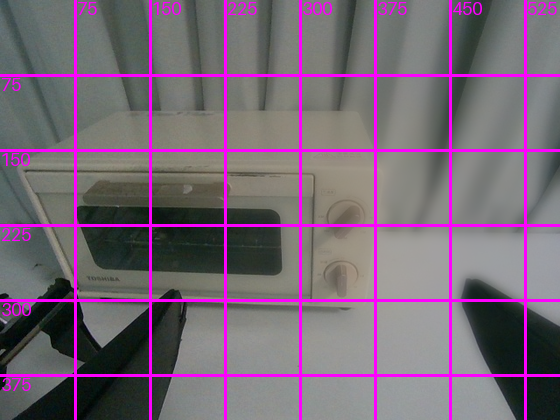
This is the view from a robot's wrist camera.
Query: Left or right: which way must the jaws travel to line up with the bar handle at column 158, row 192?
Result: left
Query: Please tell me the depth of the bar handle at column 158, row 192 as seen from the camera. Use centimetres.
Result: 31.7 centimeters
